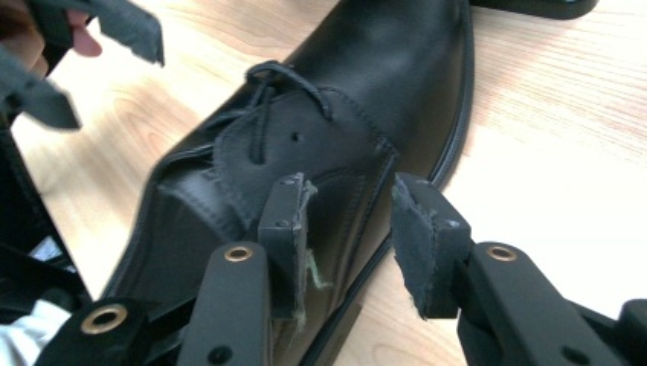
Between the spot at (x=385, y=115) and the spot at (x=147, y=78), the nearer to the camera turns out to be the spot at (x=385, y=115).
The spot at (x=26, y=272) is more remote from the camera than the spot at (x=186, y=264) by 0.29 meters.
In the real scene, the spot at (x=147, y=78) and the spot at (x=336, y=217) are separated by 0.31 meters, point to point.
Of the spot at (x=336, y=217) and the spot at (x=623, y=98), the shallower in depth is the spot at (x=336, y=217).
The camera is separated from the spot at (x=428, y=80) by 0.16 meters.
